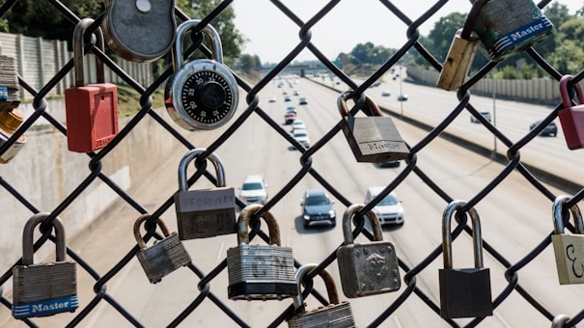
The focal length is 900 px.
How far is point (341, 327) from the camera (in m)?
0.584
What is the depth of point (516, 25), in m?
0.547
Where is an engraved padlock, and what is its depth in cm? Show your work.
Location: (90, 98)
Endpoints: (86, 17), (92, 151)
Apparent size = sqrt((92 - 86)^2 + (151 - 17)^2) = 134 px
Actual size: about 8.3 cm
Distance from the camera = focal length * actual size / apparent size = 900 * 8.3 / 134 = 55.7 cm
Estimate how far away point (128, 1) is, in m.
0.549
